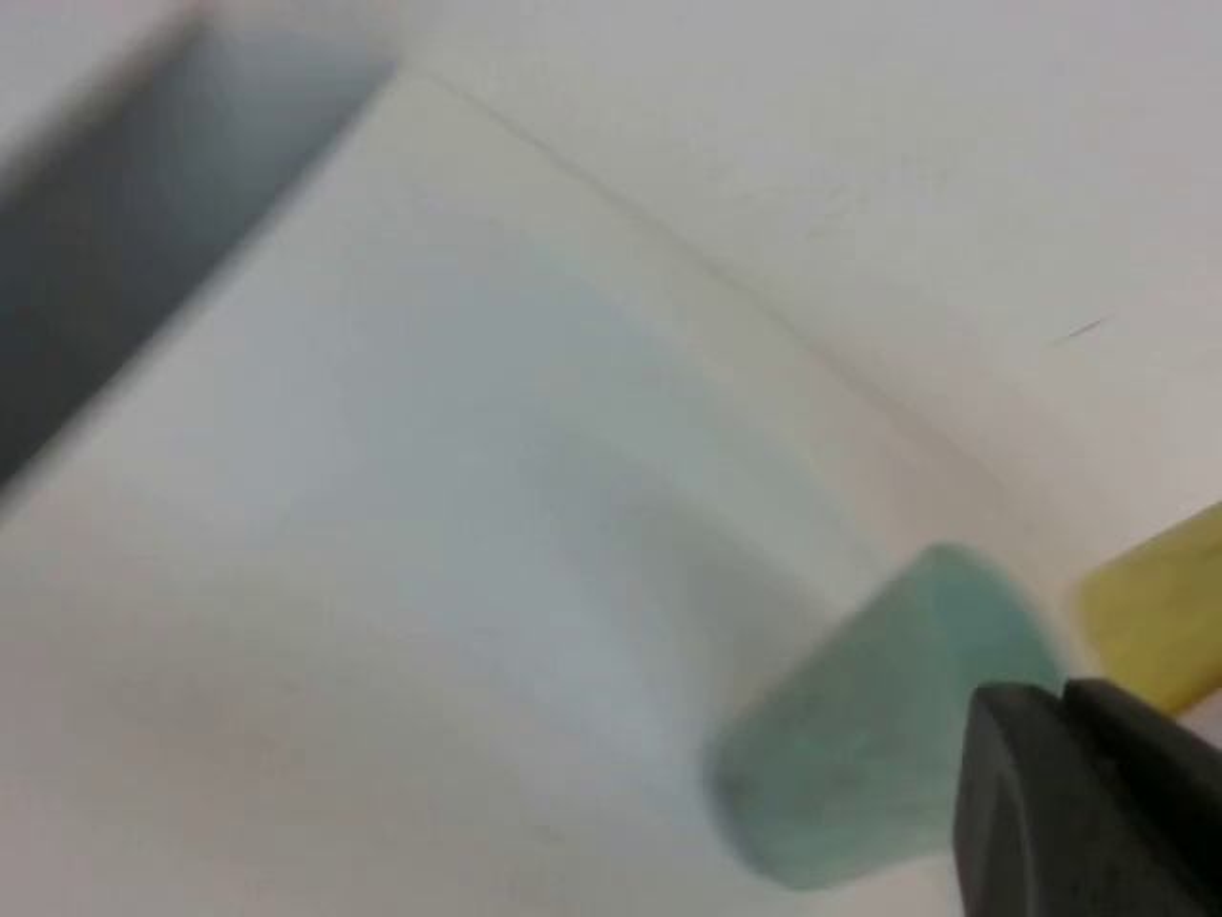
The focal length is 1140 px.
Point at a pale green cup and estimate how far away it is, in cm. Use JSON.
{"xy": [860, 747], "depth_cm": 31.0}
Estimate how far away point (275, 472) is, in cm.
32.1
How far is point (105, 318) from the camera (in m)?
0.653
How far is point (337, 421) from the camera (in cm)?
35.2
